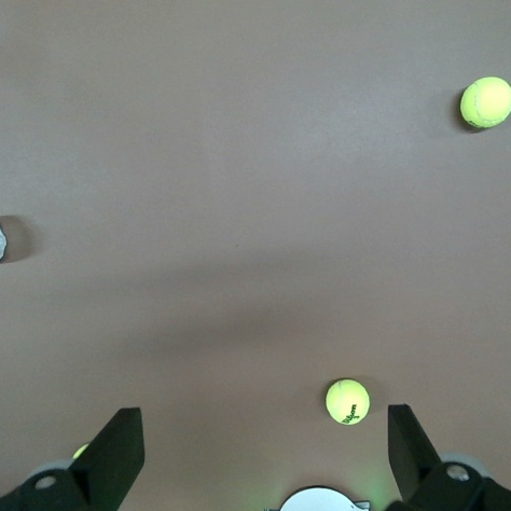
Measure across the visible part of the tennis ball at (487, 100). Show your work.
Real size ≈ 6.5 cm
Edge pixels: (487, 77), (487, 127)
Size in the image = 127 - 77 = 50 px
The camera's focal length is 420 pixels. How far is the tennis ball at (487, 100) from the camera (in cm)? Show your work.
Distance = focal length × real size / size in the image = 420 × 6.5 / 50 = 54.6 cm
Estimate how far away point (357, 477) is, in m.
0.720
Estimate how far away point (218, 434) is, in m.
0.712
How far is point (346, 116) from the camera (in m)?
0.607
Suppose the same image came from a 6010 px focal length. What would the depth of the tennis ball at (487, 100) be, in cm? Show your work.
Distance = focal length × real size / size in the image = 6010 × 6.5 / 50 = 781.3 cm
